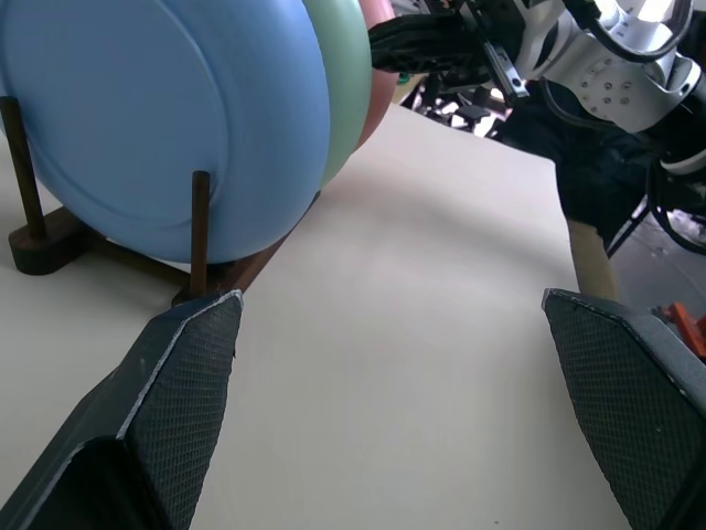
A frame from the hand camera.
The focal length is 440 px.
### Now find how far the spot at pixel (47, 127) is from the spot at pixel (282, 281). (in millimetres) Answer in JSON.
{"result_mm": 150}

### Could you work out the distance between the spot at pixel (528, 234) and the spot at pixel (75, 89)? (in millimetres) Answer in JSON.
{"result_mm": 400}

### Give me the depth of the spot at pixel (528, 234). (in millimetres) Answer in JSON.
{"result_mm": 448}

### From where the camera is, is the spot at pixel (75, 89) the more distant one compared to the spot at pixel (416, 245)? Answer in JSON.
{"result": false}

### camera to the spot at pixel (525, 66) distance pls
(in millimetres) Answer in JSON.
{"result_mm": 297}

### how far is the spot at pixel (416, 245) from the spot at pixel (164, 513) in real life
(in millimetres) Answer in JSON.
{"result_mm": 323}

